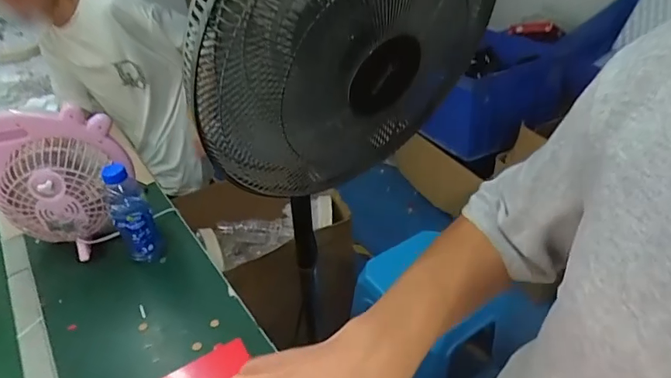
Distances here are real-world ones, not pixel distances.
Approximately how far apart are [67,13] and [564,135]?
1.418m

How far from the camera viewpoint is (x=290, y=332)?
1.198 m

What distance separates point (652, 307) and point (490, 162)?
1.677m

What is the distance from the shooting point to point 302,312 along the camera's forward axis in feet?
3.933

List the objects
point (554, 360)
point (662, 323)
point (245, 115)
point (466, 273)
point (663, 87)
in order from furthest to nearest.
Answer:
point (245, 115)
point (466, 273)
point (554, 360)
point (663, 87)
point (662, 323)

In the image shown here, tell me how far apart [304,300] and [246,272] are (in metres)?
0.166

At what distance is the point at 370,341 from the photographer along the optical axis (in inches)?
10.96

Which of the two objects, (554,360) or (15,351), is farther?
(15,351)

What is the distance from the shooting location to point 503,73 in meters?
1.513

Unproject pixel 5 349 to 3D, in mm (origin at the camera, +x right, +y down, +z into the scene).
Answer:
(-572, 278, 795)

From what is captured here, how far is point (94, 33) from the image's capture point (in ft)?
4.278

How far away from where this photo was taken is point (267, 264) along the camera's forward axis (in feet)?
3.780

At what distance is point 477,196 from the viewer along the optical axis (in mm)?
397

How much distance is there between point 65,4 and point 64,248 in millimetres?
730

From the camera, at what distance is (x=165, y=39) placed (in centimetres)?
133.1

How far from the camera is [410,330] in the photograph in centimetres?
29.5

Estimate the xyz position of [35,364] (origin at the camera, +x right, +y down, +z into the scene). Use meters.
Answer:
(-0.499, 0.291, 0.763)

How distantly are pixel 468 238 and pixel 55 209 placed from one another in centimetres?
78.6

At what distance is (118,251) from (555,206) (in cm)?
88.3

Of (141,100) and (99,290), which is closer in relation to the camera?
(99,290)

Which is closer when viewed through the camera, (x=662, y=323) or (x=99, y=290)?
(x=662, y=323)

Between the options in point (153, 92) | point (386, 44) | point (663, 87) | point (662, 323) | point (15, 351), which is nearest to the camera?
point (662, 323)

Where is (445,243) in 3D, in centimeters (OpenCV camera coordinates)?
(8.8, 4.4, 36.6)
